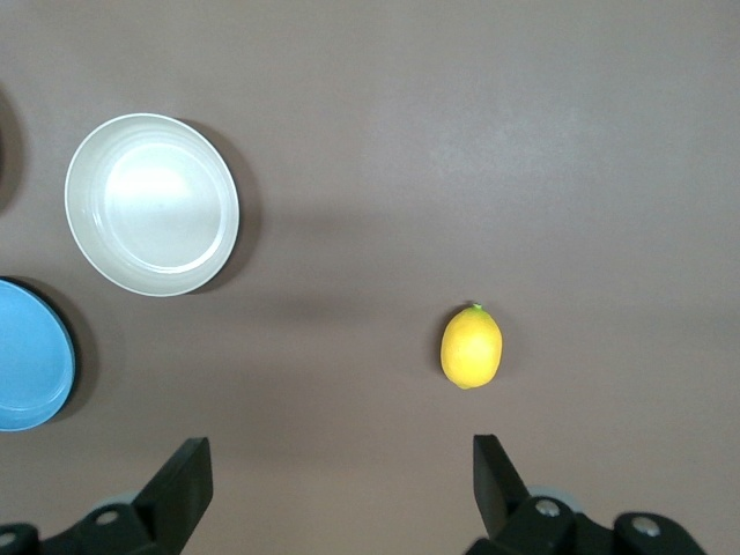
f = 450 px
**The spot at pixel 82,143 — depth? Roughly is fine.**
~48 cm

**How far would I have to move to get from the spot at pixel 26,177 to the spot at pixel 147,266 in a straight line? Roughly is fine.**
~18 cm

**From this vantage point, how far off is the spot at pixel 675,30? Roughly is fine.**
~43 cm

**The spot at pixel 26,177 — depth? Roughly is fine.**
~52 cm

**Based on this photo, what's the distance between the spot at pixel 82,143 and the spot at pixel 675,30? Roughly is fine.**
~62 cm

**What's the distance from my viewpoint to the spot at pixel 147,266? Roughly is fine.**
~51 cm

